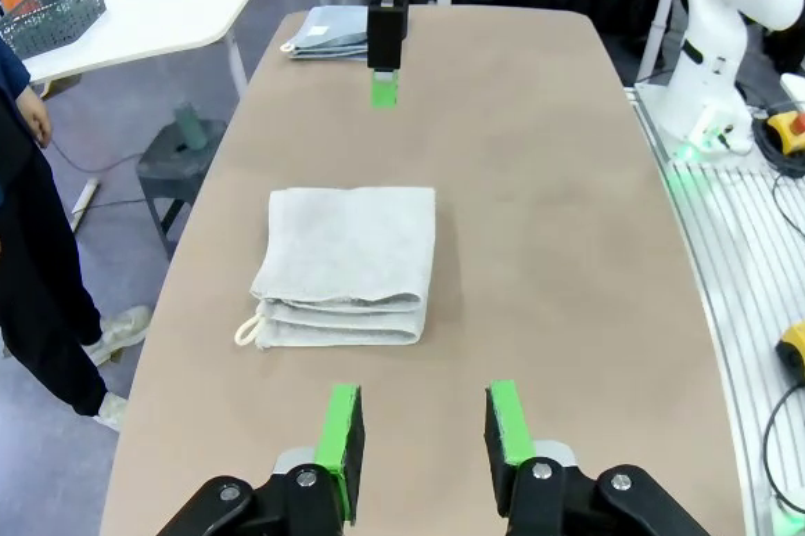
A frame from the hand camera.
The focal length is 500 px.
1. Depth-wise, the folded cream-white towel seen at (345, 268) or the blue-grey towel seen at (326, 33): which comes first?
It looks like the folded cream-white towel is nearer.
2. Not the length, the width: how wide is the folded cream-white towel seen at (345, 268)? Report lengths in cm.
About 17.9 cm, judging by the image.
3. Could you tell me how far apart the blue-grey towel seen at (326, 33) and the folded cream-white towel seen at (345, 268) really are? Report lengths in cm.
About 49.7 cm apart.
